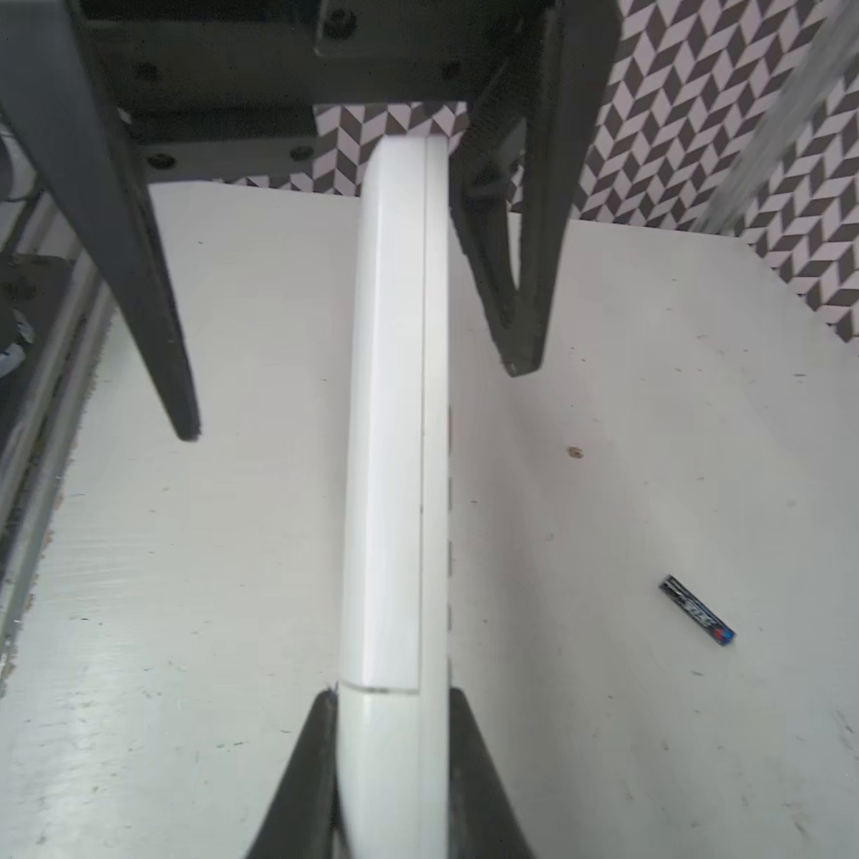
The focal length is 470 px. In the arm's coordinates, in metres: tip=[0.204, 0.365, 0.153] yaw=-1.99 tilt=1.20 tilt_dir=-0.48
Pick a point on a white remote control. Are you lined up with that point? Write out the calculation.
White remote control: at (390, 445)
Where the gripper would land if it went straight down: (373, 727)
Error right in the image ≈ -0.003 m
Error up in the image ≈ 0.027 m
Image right, in the arm's axes = (cos(yaw), sin(yaw)) = (cos(-1.99), sin(-1.99)) = (-0.407, -0.913)
Image up, in the arm's axes = (-sin(yaw), cos(yaw)) = (0.913, -0.407)
Move = error right · image right + error up · image up = -0.003 · (-0.407, -0.913) + 0.027 · (0.913, -0.407) = (0.026, -0.008) m
Goal = tip + move = (0.204, 0.365) + (0.026, -0.008) = (0.230, 0.357) m
Distance to move = √(0.026² + (-0.008)²) = 0.027 m
Lined up (within 0.02 m)? 0.027 ≥ 0.02, so no
